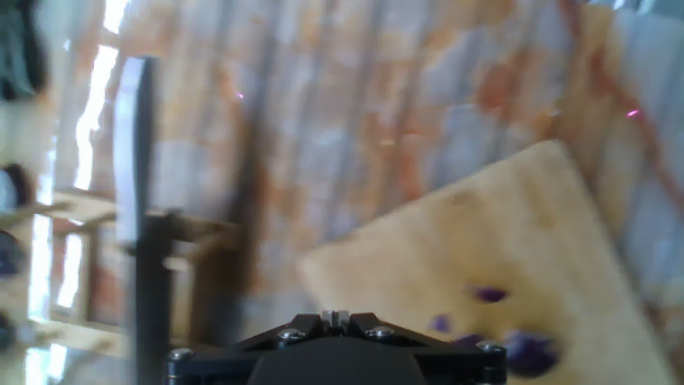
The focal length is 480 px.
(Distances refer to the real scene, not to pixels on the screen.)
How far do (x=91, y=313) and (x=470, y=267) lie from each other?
1.087 feet

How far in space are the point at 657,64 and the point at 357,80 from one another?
0.240m

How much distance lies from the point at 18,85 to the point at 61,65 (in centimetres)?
3.6

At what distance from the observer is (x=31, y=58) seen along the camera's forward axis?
1.287 ft

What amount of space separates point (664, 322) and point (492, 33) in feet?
0.902

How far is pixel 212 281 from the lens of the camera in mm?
420

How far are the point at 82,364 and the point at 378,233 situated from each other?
0.955 feet

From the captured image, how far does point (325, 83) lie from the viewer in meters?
0.397

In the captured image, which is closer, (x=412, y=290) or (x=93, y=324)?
(x=412, y=290)

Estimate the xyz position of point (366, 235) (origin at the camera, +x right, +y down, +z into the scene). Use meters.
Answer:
(0.017, 0.040, 0.399)

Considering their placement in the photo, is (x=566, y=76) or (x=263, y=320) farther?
(x=263, y=320)

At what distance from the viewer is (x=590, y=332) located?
15.62 inches

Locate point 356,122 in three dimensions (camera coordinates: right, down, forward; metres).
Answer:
(0.009, -0.054, 0.400)

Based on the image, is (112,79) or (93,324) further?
(93,324)

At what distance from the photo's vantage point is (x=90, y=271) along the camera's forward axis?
0.423 metres

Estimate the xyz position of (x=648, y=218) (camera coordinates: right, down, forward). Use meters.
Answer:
(0.249, 0.025, 0.399)

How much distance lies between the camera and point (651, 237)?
40.0cm

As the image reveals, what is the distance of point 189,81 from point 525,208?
292mm

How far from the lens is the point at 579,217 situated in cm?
38.6

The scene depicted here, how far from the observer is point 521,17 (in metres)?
0.386

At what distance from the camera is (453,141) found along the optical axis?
399 mm
